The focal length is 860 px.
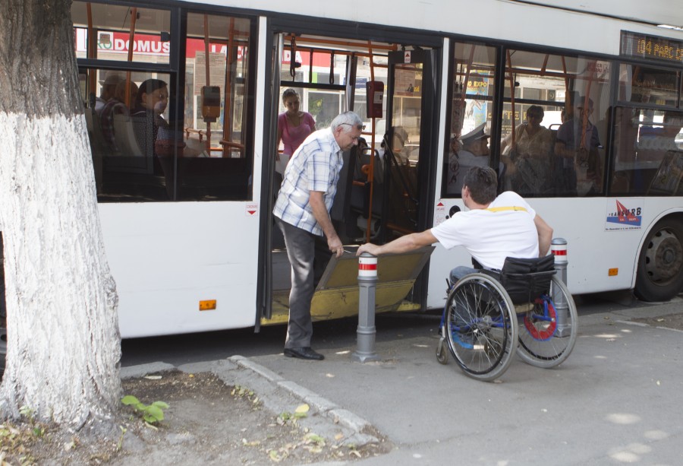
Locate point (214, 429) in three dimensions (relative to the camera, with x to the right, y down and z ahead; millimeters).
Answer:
(-708, 1091, 4770)

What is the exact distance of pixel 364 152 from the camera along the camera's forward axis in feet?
31.3

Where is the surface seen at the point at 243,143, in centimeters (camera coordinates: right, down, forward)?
(-70, -64, 616)

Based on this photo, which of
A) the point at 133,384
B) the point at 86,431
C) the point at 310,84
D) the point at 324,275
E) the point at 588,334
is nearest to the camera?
the point at 86,431

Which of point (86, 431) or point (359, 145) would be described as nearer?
point (86, 431)

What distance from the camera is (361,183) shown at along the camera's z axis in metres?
9.20

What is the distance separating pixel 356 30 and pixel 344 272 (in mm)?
1849

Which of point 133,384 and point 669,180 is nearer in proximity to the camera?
point 133,384

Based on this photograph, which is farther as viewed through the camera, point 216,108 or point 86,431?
point 216,108

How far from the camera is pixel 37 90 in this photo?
428cm

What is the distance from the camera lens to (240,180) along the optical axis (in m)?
6.20

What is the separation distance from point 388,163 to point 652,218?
2.94 metres

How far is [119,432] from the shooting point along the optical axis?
4398mm

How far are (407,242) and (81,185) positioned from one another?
2.28 m

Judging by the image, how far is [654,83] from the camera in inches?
338

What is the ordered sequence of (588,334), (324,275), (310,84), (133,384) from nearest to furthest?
(133,384) → (324,275) → (588,334) → (310,84)

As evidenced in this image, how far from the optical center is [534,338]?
6129 millimetres

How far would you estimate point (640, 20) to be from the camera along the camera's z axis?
843 cm

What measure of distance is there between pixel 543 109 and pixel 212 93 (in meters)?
3.28

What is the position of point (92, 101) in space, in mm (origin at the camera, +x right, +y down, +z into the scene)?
(-1621, -854, 5566)

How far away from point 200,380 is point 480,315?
192 cm

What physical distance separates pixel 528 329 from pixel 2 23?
397 centimetres

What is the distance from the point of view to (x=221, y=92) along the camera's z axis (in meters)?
6.04
